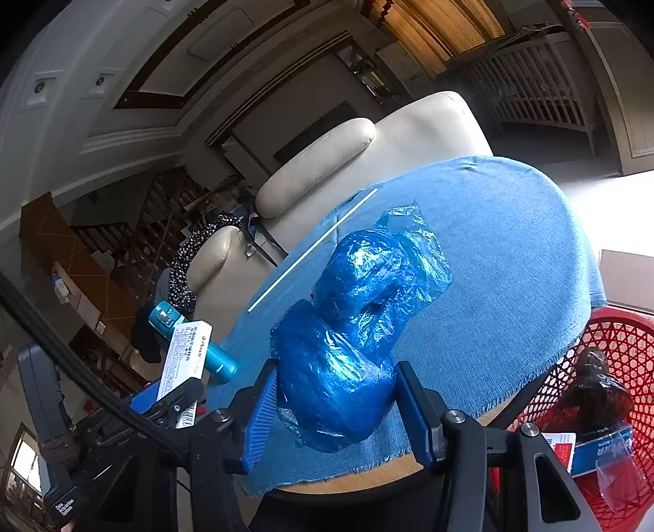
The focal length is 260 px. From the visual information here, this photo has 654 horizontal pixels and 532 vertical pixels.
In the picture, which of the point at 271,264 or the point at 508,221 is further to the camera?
the point at 271,264

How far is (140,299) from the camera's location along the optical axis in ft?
7.63

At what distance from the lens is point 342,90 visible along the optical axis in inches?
157.37

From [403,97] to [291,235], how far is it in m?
4.24

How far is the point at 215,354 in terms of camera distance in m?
0.52

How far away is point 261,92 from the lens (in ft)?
12.91

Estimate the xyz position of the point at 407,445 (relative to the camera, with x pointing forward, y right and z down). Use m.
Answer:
(0.186, 0.072, 0.158)

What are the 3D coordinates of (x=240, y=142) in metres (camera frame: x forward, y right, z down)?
(4.497, -1.662, -2.404)

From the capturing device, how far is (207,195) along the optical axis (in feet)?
11.20

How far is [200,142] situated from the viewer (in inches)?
171.94

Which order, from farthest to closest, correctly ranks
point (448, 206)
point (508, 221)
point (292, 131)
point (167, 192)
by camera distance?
point (292, 131)
point (167, 192)
point (448, 206)
point (508, 221)

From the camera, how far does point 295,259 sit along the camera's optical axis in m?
0.85

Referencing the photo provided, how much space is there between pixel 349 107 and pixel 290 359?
16.283ft

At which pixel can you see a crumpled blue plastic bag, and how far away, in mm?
(356, 331), 101 mm

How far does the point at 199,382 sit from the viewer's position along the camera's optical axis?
0.619 ft

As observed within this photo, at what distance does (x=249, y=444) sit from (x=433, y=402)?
0.06 metres

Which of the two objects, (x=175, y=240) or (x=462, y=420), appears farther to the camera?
(x=175, y=240)

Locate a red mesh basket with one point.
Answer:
(631, 357)

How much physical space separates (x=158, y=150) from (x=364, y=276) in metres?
5.00
